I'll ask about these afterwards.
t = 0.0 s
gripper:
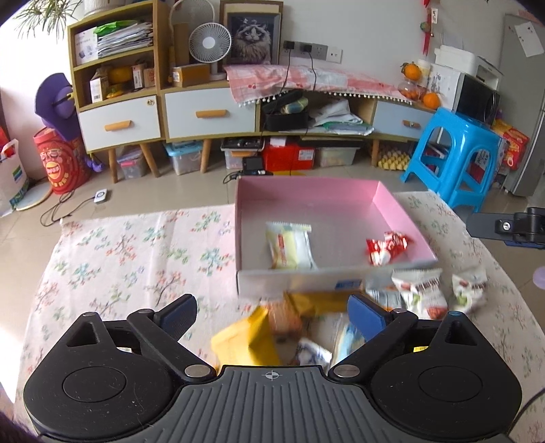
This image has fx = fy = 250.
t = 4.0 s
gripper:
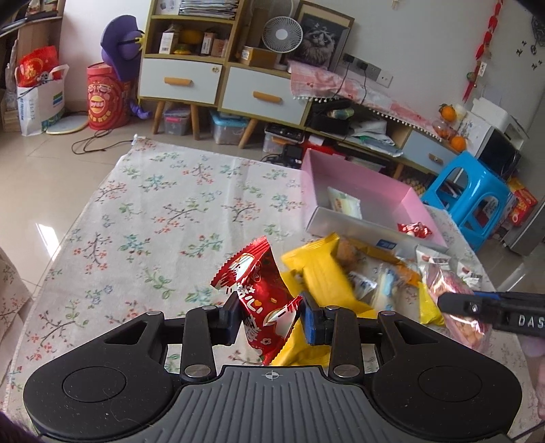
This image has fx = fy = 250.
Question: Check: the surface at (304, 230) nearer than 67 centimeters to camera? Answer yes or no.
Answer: yes

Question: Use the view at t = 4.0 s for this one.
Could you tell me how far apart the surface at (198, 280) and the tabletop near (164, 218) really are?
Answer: 10.4 centimeters

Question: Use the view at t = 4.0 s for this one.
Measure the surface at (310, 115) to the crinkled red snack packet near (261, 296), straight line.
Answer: 108.8 centimeters

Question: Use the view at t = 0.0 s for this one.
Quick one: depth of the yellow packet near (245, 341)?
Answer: 19.9 centimeters

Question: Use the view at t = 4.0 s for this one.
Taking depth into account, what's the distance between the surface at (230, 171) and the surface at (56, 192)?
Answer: 78.4 centimeters

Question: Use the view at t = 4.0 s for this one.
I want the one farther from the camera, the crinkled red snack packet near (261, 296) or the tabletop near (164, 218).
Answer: the tabletop

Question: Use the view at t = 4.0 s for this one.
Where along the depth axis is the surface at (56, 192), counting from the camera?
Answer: 68.1 centimeters

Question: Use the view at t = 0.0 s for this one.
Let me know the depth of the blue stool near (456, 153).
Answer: 81.7 centimeters

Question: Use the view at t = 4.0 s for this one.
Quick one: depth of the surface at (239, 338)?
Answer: 22.5 centimeters

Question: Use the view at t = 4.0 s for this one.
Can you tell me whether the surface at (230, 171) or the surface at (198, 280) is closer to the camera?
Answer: the surface at (198, 280)

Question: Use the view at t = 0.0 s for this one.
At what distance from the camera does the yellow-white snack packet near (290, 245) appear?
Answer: 32.1 centimeters

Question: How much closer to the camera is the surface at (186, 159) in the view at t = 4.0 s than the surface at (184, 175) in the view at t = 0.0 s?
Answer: 68.5 centimeters

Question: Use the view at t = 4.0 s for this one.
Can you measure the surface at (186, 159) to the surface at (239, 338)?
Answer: 31.8 centimeters

